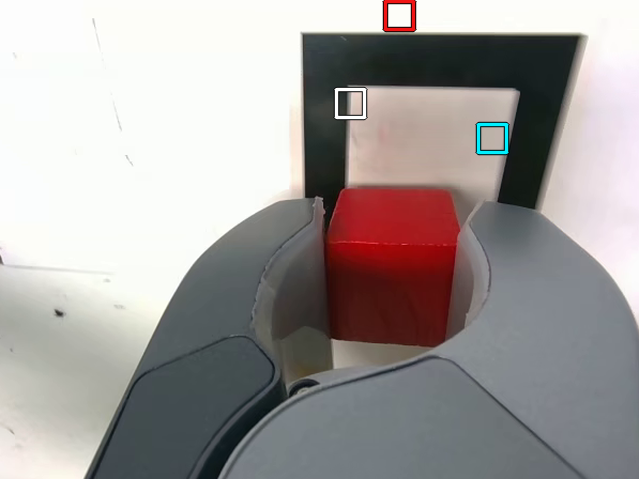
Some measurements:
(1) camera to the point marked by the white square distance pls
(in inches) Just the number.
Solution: 6.3
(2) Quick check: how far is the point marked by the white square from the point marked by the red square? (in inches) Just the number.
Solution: 1.3
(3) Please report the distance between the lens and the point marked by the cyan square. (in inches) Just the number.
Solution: 6.3
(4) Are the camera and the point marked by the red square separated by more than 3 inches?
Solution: yes
